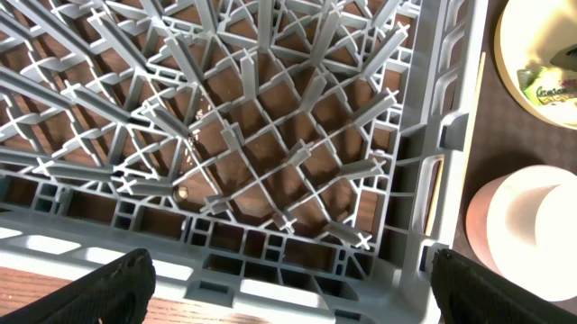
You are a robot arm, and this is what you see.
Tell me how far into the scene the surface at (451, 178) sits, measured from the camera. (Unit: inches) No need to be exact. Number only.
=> 8
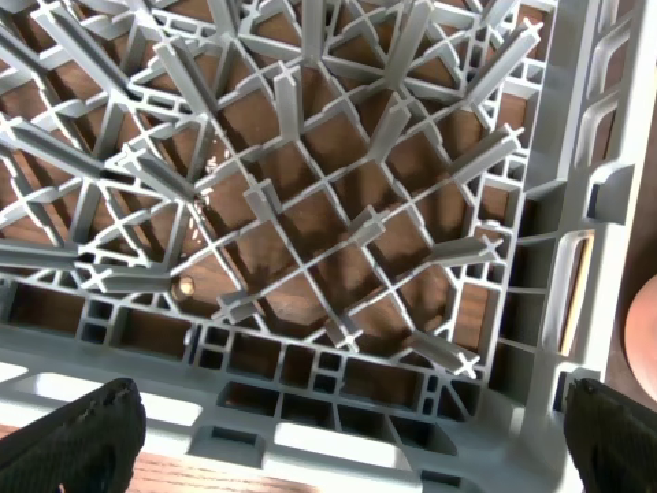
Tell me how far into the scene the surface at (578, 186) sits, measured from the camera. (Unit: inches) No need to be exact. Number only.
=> 9
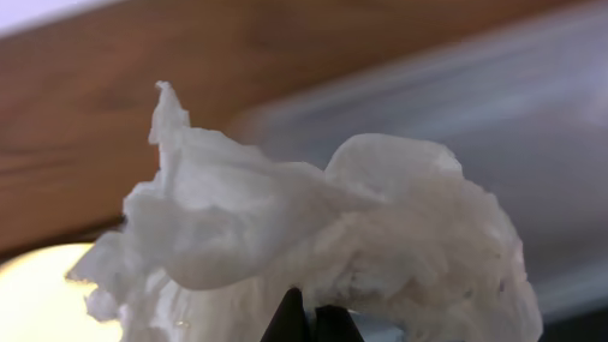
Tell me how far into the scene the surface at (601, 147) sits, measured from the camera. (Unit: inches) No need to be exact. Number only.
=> 11
